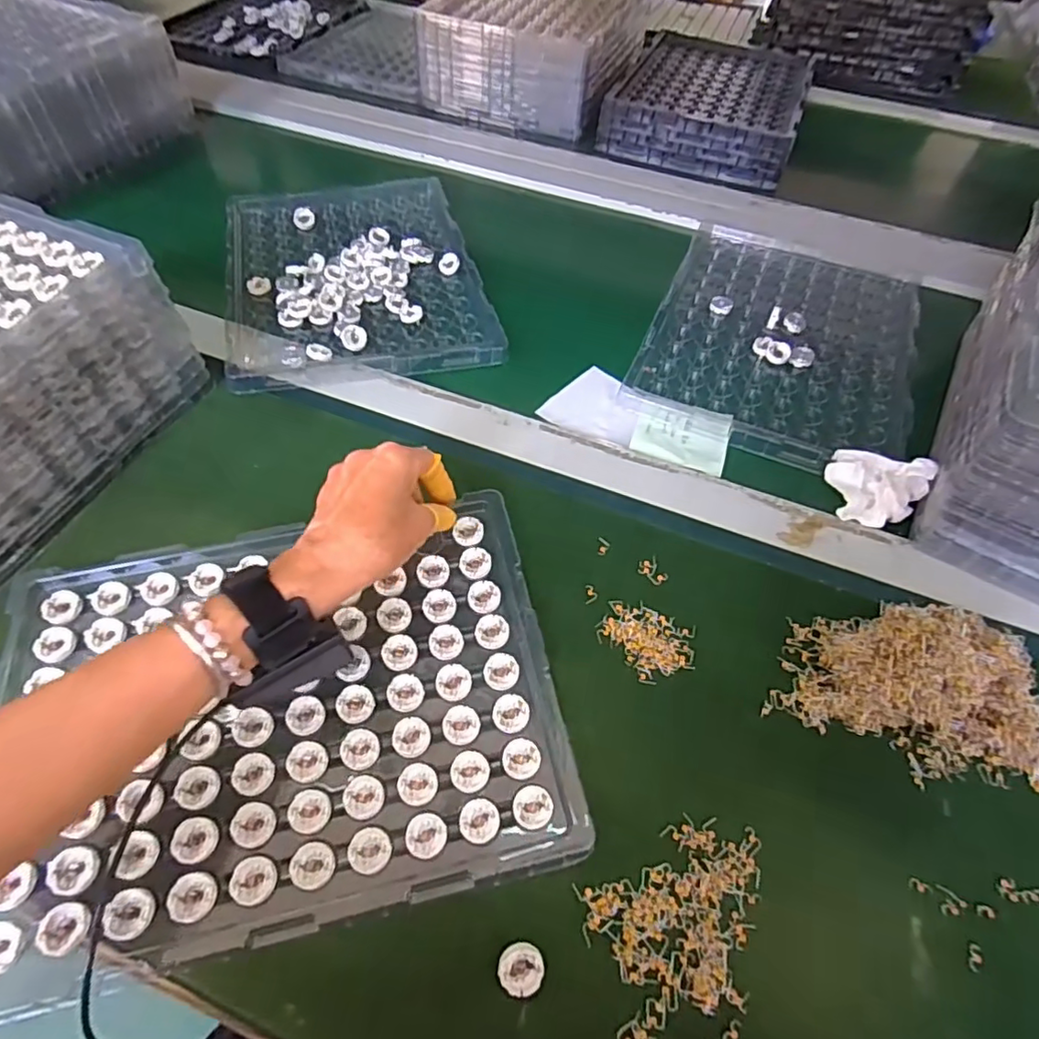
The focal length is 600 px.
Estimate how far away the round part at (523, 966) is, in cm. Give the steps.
Edges: (520, 941), (520, 999)
Real size ≈ 3.1 cm
Size in pixels = 999 − 941 = 58 px
Depth = focal length × real size / size in pixels = 600 × 3.1 / 58 = 32.1 cm
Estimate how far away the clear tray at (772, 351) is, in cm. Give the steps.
Edges: (635, 355), (912, 424)
Real size ≈ 30.0 cm
Size in pixels = √((912 − 635)² + (424 − 355)²) = 285 px
Depth = focal length × real size / size in pixels = 600 × 30.0 / 285 = 63.2 cm
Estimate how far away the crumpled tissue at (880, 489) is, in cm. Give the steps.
Edges: (823, 475), (936, 475)
Real size ≈ 9.2 cm
Size in pixels = 936 − 823 = 113 px
Depth = focal length × real size / size in pixels = 600 × 9.2 / 113 = 48.8 cm
